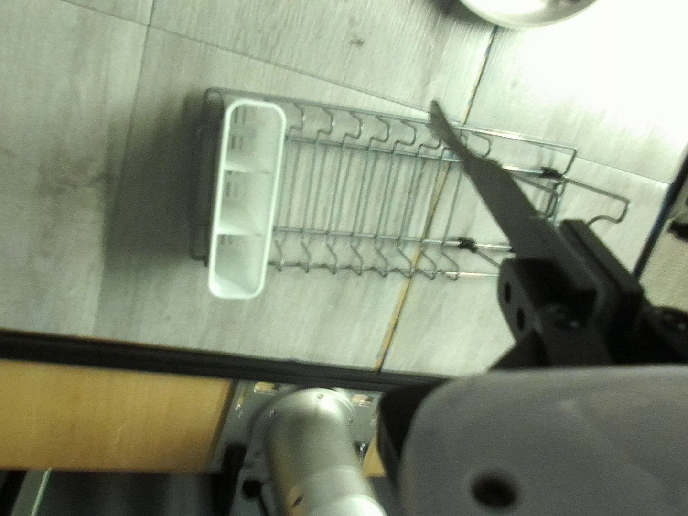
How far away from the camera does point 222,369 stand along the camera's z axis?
0.55m

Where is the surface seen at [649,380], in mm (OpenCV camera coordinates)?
(47, 19, 79)

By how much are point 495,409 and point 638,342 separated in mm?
58

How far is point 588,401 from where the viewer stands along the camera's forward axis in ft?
0.25

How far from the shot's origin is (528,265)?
0.450ft

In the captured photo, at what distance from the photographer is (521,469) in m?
0.07

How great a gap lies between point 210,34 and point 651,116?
1.542 ft

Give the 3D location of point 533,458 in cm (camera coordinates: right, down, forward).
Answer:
(2.5, 2.7, 6.8)

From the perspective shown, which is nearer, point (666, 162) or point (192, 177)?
point (192, 177)

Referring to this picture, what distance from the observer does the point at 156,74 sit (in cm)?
45.0

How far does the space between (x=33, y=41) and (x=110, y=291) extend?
0.763 feet

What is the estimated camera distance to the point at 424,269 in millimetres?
563

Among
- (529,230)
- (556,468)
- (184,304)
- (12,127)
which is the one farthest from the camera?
(184,304)

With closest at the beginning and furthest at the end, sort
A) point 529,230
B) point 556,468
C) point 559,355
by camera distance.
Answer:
point 556,468, point 559,355, point 529,230

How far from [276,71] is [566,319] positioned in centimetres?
41.1

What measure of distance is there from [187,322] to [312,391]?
16.2cm

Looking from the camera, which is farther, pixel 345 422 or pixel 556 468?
pixel 345 422

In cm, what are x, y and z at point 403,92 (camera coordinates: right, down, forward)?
(5.8, -15.9, 49.7)

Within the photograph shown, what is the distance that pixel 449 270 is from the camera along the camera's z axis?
1.870 ft

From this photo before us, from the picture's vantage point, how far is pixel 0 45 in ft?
1.36

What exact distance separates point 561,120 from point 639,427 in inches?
21.17

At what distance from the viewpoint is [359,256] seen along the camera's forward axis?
54.2 centimetres
